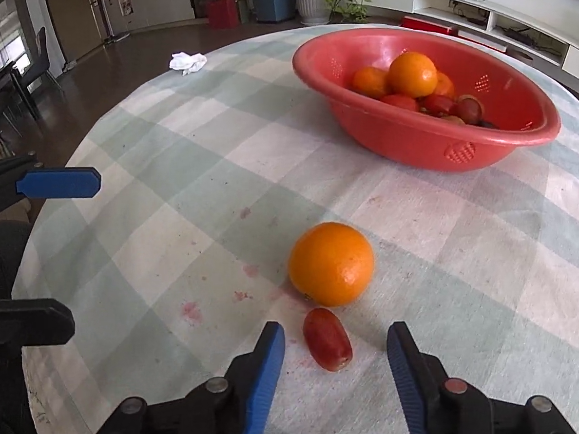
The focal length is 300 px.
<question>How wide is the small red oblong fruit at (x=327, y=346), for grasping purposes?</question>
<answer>1.7 cm</answer>
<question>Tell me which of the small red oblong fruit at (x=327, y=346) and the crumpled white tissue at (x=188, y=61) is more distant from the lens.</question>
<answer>The crumpled white tissue</answer>
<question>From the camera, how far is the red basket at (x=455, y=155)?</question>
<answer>15.4 cm</answer>
